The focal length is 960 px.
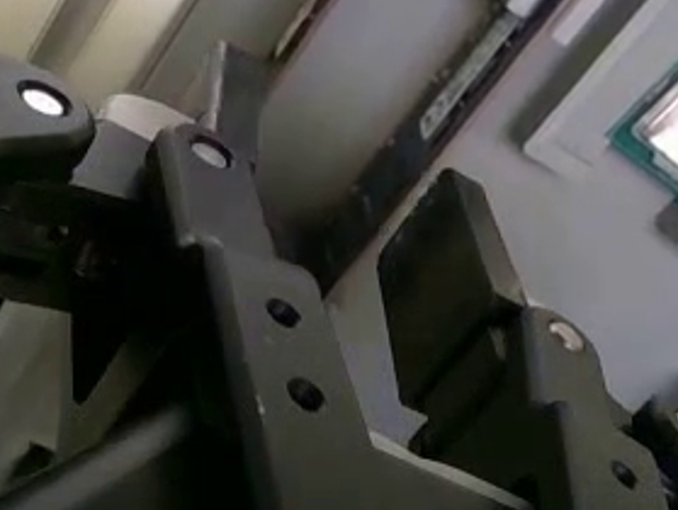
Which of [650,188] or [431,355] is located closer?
[431,355]

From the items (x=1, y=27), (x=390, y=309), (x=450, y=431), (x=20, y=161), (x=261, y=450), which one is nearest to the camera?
(x=261, y=450)

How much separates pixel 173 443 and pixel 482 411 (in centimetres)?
5.2

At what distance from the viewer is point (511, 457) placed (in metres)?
0.108

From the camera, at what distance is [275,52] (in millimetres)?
202

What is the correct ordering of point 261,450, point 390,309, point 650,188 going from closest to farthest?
point 261,450 → point 390,309 → point 650,188

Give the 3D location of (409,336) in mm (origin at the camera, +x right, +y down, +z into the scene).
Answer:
(11, 12, 147)

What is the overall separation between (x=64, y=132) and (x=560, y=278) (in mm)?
163

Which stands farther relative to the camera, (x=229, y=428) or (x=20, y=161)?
(x=20, y=161)

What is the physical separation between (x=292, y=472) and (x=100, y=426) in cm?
3.8

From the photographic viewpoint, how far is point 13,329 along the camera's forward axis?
247 millimetres

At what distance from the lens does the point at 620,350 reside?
257 millimetres

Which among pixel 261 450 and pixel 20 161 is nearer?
pixel 261 450

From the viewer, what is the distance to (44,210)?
0.349 ft

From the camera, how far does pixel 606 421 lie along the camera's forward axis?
0.359ft

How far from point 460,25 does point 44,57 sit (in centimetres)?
9.1

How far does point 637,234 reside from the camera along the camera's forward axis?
9.32 inches

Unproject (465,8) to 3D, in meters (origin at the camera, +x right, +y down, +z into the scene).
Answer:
(0.027, -0.052, 0.202)

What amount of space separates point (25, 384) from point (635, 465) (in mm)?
192

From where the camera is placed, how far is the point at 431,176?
0.220 metres

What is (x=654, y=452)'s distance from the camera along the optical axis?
118mm

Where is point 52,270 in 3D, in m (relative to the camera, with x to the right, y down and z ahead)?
(-0.034, 0.002, 0.112)

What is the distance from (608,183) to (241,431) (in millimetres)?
172
